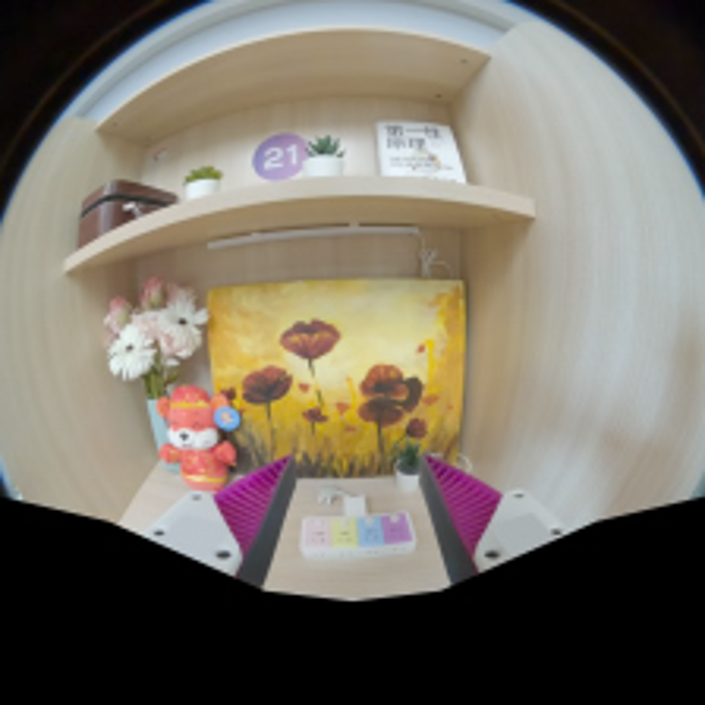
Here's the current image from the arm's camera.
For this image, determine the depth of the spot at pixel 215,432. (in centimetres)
Approximately 47.4cm

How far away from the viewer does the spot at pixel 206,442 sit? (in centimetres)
Approximately 45.1cm

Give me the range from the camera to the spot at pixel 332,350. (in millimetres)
Approximately 497mm

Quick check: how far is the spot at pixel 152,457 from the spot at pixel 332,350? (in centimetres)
Approximately 55.0cm

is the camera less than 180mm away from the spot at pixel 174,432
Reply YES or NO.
NO

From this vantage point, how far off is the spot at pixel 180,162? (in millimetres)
Approximately 411mm

